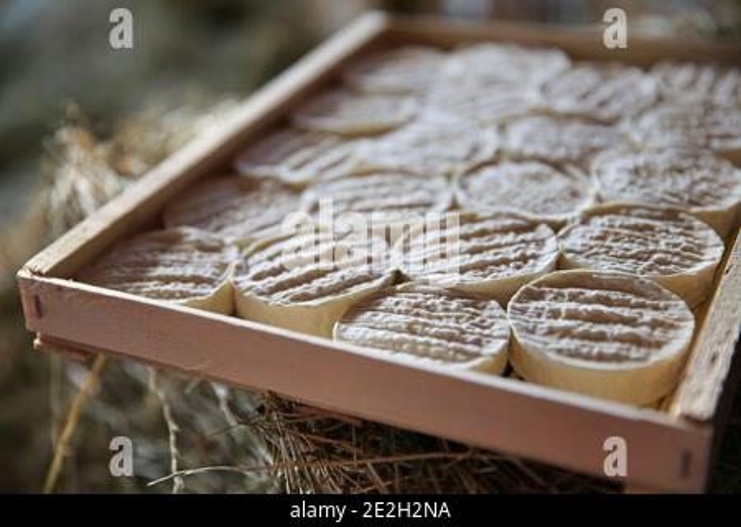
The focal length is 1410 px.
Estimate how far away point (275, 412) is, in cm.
59.0
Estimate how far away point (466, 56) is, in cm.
83.7
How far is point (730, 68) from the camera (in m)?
0.799
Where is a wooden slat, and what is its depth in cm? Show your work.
Location: (371, 382)
Edge pixels: (25, 303), (702, 461)
Size in pixels = √((702 − 25)² + (461 − 303)²) = 695 px
Physical size ≈ 26.6 cm
Depth = focal length × physical size / size in pixels = 1410 × 26.6 / 695 = 54.0 cm
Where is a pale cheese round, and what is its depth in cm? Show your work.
Location: (600, 335)
Edge pixels: (511, 323), (689, 346)
Size in pixels = √((689 − 511)² + (346 − 323)²) = 179 px
Physical size ≈ 7.1 cm
Depth = focal length × physical size / size in pixels = 1410 × 7.1 / 179 = 55.9 cm
